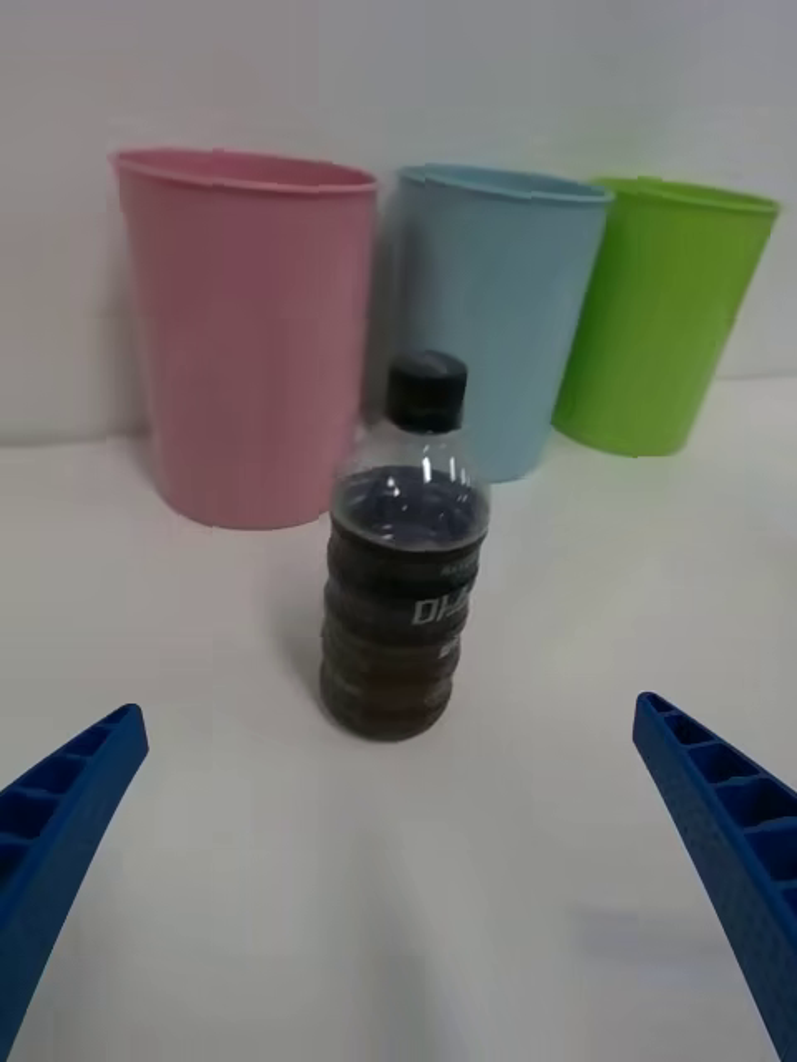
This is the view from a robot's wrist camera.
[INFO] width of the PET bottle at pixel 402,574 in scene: 64 millimetres
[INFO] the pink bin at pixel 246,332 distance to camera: 383 millimetres
